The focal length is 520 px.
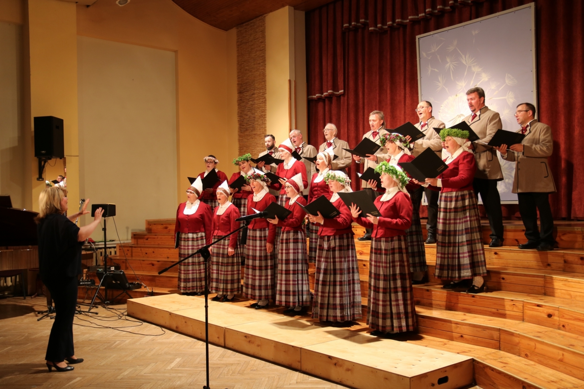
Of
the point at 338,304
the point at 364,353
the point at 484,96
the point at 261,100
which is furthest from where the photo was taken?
the point at 261,100

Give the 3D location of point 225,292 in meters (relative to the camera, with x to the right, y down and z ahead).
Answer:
(-0.72, 1.07, 5.61)

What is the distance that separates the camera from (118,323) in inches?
217

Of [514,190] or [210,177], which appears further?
[210,177]

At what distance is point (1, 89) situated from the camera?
24.8 feet

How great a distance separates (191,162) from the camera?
9219mm

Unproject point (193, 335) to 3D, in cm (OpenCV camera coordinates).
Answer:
(-93, 133, 486)

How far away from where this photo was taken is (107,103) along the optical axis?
8.41 metres

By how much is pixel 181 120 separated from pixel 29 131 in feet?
8.08

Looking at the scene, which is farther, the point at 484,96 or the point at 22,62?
the point at 22,62

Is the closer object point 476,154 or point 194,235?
point 476,154

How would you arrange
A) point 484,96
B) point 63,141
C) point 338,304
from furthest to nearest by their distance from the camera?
point 63,141
point 484,96
point 338,304

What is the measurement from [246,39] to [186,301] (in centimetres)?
529

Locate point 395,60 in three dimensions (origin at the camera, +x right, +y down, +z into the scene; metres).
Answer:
(1.45, -1.87, 7.21)

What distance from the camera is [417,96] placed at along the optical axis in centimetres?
693

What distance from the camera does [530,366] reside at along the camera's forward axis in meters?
3.27

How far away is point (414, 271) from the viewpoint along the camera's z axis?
461 cm

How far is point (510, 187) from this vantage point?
5.90 meters

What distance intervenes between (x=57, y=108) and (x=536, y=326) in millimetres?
6875

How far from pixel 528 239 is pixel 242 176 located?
3.09 m

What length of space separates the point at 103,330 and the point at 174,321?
2.43ft

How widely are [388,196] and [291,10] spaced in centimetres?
528

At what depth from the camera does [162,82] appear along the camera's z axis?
905 cm
